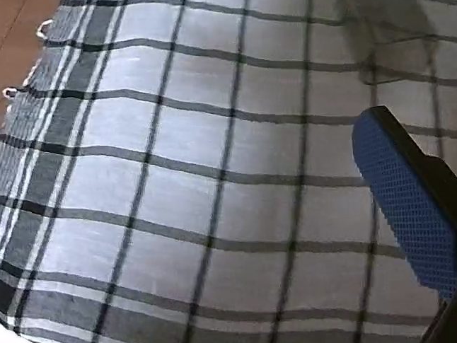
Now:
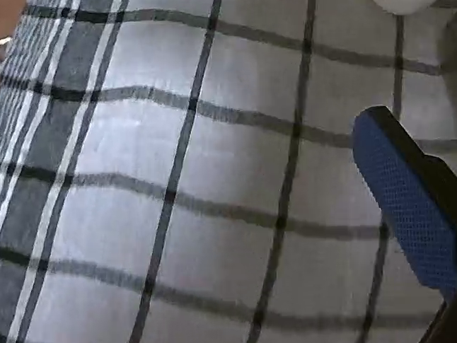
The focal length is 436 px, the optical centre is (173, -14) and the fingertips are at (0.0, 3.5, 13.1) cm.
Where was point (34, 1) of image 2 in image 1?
out of view
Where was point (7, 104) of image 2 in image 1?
[52, 57]
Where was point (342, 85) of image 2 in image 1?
[268, 33]
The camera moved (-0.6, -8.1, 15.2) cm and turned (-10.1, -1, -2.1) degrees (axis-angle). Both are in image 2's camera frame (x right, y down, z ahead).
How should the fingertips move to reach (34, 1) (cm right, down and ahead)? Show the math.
Same point in image 1: out of view, so can't triangulate
Estimated depth ≈ 29.1 cm
Right of the camera ≈ -9.7 cm
Down from the camera ≈ 1.0 cm
From the fingertips = (right, down, depth) - fingertips = (-9.7, 1.0, 29.1) - (0.0, 3.5, 13.1) = (-9.7, -2.5, 16.0) cm
Between the fingers? no
